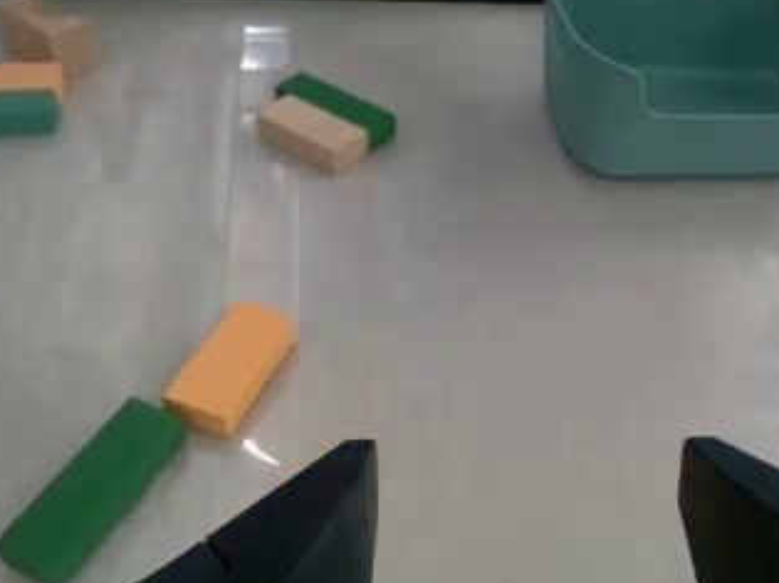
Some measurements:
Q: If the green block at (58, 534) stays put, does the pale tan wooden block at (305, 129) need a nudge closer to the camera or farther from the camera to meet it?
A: Closer.
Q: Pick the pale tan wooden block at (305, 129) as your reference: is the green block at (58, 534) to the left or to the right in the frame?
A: Left.
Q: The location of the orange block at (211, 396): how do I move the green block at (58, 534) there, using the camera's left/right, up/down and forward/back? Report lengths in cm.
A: Right: 3.9 cm, then up: 4.5 cm, then forward: 4.5 cm.
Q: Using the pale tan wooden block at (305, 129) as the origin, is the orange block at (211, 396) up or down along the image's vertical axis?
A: Down.
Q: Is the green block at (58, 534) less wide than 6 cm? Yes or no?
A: Yes.
